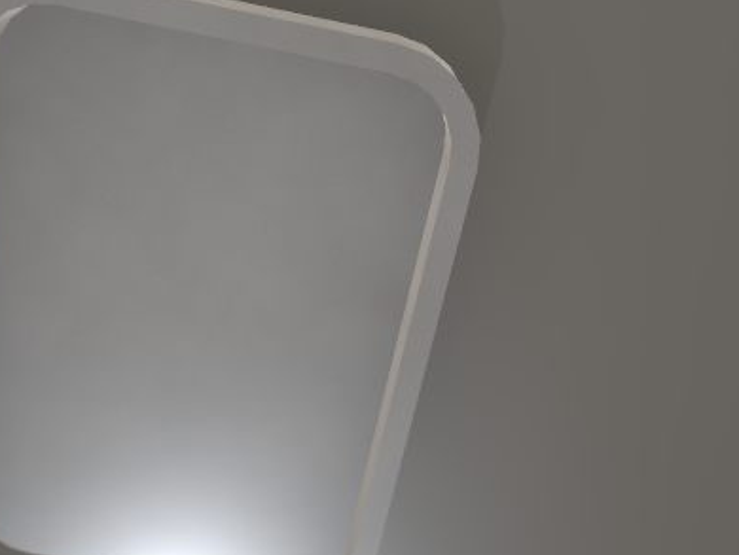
In this picture, how far from the camera is the tray at (179, 311)? Measure in cm. Reply in plain English. The depth is 27.6cm.
Give me the range from the camera to the spot at (247, 550). Measure in cm. Reply in plain English. Its depth is about 30.6cm.
How far are the spot at (209, 182) and the tray at (179, 311) from each other? Measure in cm. Reply in plain English. ~4.0cm
